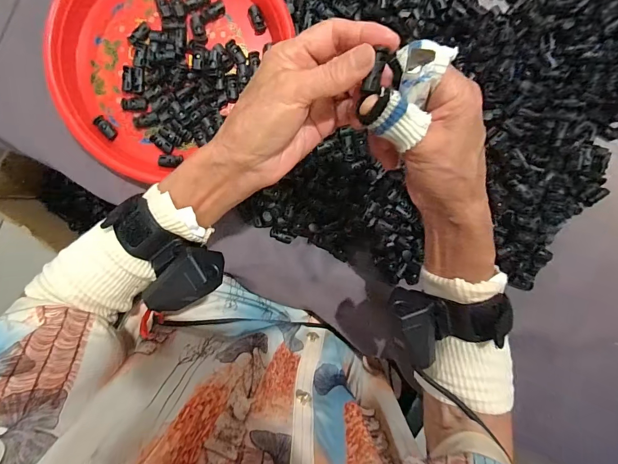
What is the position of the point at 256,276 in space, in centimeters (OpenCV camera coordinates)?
(-6.1, 5.0, 39.0)

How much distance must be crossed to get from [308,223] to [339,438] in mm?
211

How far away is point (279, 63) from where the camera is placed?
0.725ft

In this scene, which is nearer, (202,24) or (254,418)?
(254,418)

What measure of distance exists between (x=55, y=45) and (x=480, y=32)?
0.458 m

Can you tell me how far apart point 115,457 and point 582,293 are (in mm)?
554

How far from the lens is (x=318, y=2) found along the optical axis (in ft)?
1.263

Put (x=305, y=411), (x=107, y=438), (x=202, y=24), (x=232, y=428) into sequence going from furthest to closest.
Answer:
(x=202, y=24), (x=305, y=411), (x=232, y=428), (x=107, y=438)

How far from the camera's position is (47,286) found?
0.258 metres

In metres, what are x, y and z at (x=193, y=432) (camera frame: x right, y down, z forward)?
(-0.072, 0.124, 0.210)

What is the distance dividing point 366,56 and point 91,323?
0.882ft

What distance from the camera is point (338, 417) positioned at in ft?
1.017

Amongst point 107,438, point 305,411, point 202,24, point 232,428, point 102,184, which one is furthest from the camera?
point 102,184

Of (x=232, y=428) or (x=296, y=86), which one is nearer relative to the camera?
(x=296, y=86)

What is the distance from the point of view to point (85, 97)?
36.0 cm

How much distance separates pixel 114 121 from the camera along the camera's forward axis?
1.227 feet

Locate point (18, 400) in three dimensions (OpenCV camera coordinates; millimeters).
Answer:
(-168, 97, 183)

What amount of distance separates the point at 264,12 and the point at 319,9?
0.059 m

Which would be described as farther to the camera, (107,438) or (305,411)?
(305,411)

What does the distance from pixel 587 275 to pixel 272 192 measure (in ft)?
1.384

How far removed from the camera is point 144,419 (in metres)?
0.222

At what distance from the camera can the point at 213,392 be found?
24.2 cm

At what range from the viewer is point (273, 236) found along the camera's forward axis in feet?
1.350
